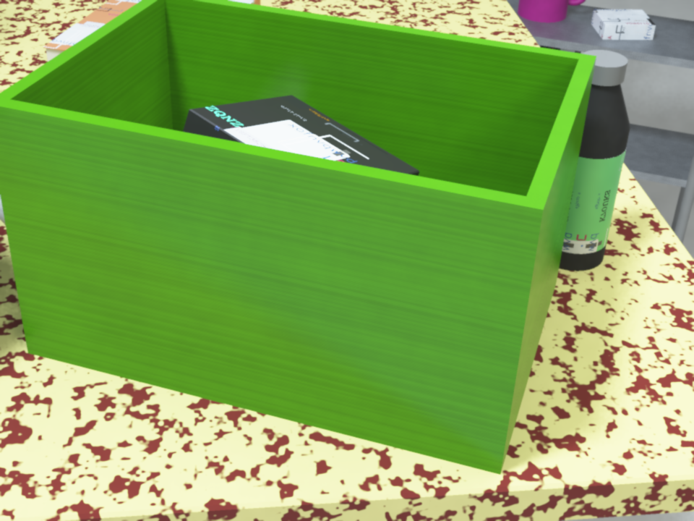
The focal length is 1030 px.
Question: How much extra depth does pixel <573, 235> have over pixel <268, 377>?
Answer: 5.4 inches

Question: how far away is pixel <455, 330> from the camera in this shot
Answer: 20.7 inches

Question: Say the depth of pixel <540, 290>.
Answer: 22.6 inches

